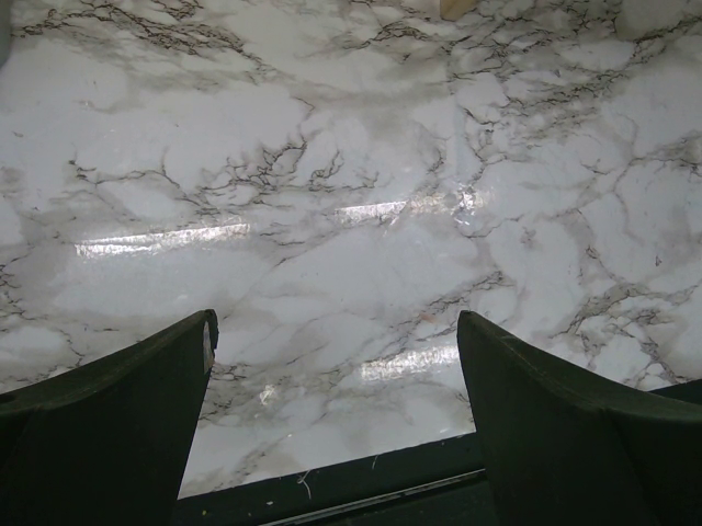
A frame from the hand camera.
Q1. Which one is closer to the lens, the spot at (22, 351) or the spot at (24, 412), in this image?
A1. spot at (24, 412)

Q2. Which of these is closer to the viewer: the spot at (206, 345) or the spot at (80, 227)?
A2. spot at (206, 345)

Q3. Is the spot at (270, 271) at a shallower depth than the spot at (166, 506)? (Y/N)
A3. N

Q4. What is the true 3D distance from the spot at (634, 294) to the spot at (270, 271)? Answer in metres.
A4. 0.305

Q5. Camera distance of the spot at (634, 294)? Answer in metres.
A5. 0.362

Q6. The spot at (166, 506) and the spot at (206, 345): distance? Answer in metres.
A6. 0.048

